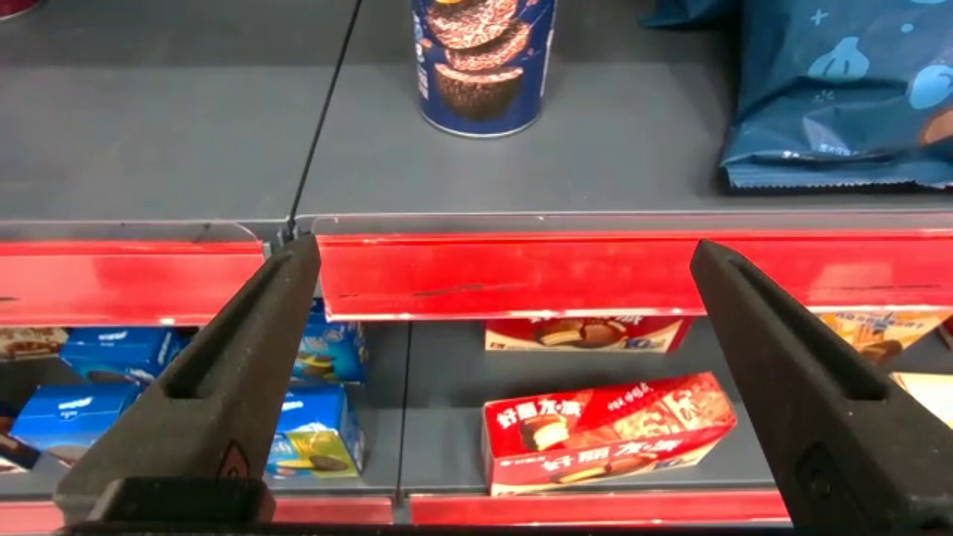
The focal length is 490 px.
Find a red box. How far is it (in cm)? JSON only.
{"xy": [563, 438], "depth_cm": 46.5}
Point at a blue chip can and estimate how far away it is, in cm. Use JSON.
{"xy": [484, 37], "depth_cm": 21.0}
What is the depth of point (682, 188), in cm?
21.9
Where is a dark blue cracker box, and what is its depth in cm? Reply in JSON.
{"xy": [319, 436], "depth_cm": 46.6}
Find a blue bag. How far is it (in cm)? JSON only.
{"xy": [845, 104], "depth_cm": 18.7}
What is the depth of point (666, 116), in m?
0.25
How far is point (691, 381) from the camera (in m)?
0.49
